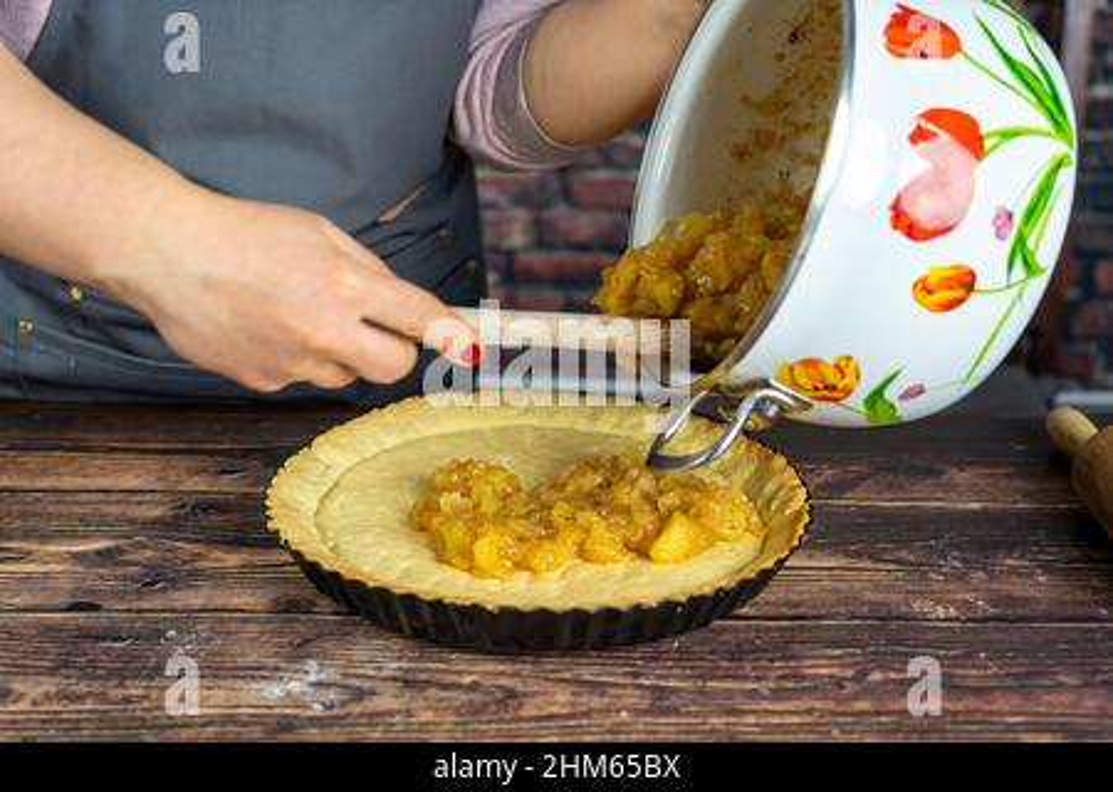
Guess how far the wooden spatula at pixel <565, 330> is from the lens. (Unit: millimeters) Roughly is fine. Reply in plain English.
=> Roughly 1113 millimetres.
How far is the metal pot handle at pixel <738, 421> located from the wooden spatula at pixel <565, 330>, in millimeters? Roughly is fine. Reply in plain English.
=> Roughly 110 millimetres.
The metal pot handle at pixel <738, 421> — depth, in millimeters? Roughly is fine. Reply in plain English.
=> It's roughly 1052 millimetres from the lens.
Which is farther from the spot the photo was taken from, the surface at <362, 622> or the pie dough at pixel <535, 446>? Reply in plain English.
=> It's the pie dough at pixel <535, 446>.
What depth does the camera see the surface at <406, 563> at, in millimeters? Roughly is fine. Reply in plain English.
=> It's about 1114 millimetres away.
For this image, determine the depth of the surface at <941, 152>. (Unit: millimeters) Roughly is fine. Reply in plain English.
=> The camera is 1000 millimetres from the surface at <941, 152>.
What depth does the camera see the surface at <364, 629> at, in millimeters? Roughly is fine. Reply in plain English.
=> About 1078 millimetres from the camera.
